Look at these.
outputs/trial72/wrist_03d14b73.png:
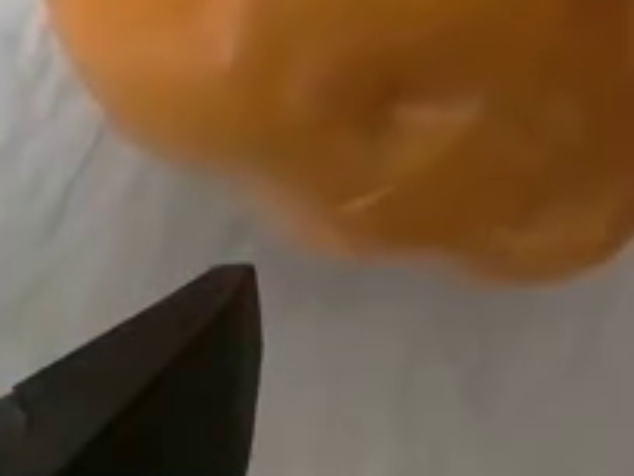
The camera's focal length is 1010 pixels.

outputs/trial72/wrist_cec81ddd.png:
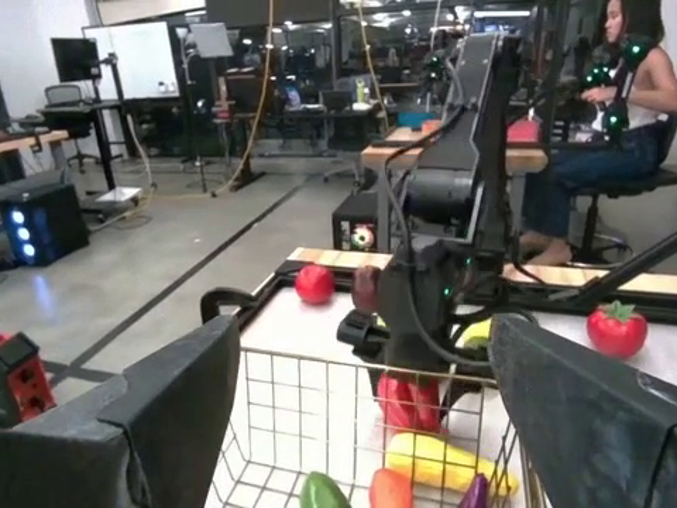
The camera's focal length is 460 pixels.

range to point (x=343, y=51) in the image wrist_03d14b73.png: 11 cm.
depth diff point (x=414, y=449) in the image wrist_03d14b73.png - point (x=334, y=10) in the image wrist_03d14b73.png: 9 cm.
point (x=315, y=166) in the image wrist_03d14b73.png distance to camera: 11 cm.
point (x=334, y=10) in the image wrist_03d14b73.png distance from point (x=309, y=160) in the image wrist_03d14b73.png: 2 cm.
